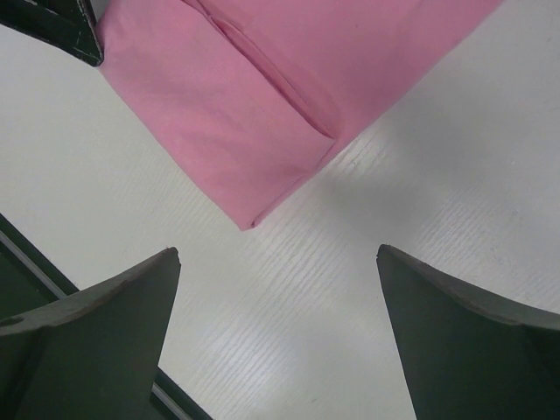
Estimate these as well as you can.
the spot at x=379, y=309 or the spot at x=441, y=342 farther away: the spot at x=379, y=309
the spot at x=335, y=400 → the spot at x=33, y=77 length: 38.2 cm
distance camera to the spot at x=531, y=267: 21.3 cm
the spot at x=430, y=175 depth (from camera): 22.3 cm
the spot at x=430, y=175 to the spot at x=441, y=342 dist: 15.5 cm
the spot at x=33, y=77 camera depth: 30.3 cm
